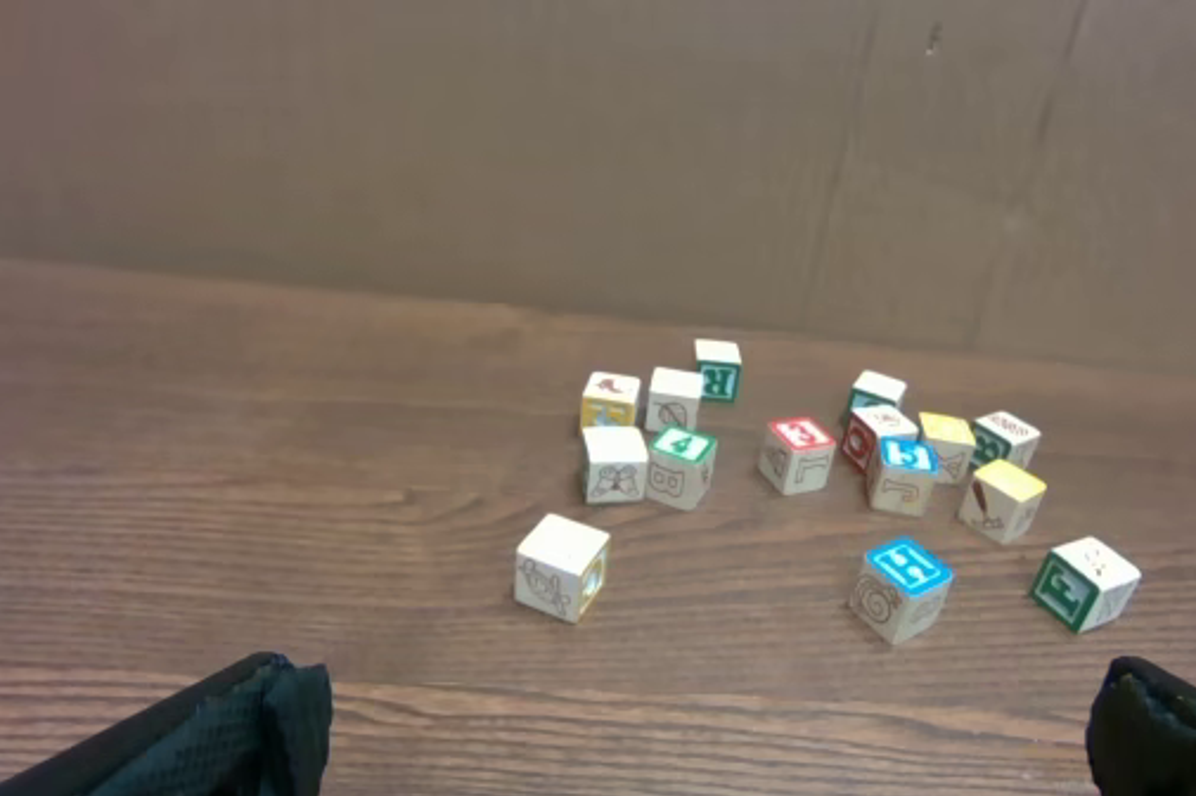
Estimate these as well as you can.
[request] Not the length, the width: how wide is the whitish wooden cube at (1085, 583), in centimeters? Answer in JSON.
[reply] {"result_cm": 4.2}
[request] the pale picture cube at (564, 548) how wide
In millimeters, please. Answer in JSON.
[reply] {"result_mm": 41}
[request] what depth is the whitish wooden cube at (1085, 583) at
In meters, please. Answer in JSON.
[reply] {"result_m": 0.354}
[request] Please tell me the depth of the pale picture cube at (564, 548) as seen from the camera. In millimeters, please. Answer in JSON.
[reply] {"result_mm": 323}
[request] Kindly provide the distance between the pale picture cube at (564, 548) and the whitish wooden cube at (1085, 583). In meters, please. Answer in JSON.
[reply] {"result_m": 0.239}
